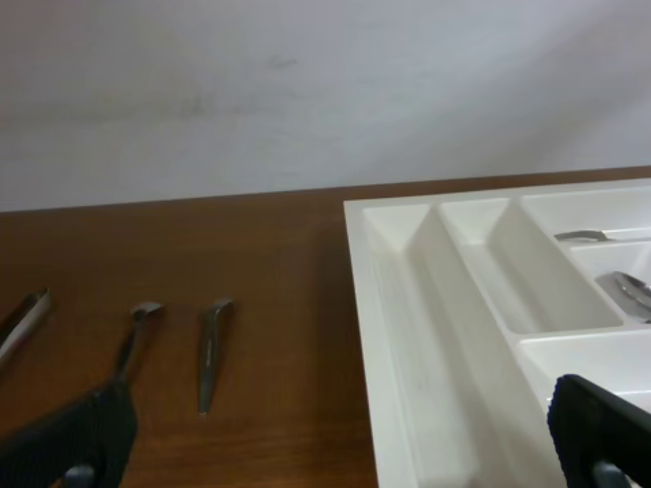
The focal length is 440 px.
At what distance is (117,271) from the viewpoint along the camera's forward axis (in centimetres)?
47.0

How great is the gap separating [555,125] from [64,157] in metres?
0.658

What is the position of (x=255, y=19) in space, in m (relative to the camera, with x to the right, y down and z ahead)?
(-0.082, -0.265, 0.521)

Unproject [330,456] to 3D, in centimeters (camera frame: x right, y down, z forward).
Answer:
(0.3, 12.9, 26.7)

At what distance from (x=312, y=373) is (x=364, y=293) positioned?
0.070 m

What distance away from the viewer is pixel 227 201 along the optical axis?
605 millimetres

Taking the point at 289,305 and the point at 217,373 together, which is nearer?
the point at 217,373

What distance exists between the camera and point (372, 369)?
257 millimetres

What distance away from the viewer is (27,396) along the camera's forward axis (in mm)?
330

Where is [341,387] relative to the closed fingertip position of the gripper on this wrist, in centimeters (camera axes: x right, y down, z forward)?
(0.8, 6.8, 21.7)

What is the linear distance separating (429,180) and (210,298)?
1.155 ft

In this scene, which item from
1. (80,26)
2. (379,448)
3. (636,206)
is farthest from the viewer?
(80,26)

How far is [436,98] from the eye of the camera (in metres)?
0.564

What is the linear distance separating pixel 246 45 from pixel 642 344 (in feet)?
1.642

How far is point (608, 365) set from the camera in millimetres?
274

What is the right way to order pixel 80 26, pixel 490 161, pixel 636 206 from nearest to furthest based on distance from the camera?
1. pixel 636 206
2. pixel 80 26
3. pixel 490 161

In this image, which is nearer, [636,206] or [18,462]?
[18,462]

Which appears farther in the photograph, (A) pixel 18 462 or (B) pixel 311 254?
(B) pixel 311 254

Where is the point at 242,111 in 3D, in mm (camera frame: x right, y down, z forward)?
(-106, -170, 570)

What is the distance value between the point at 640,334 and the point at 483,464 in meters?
0.129

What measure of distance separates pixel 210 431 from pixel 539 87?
1.807ft

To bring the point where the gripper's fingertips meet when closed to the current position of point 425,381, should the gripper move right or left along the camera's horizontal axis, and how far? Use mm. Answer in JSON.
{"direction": "right", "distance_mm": 67}

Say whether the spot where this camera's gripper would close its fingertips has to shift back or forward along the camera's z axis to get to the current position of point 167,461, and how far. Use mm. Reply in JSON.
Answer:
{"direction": "forward", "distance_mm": 179}

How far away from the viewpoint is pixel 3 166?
0.597 m

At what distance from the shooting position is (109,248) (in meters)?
0.516

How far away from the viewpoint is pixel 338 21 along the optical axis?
522 mm

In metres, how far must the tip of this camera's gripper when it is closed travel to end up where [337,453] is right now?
0.197
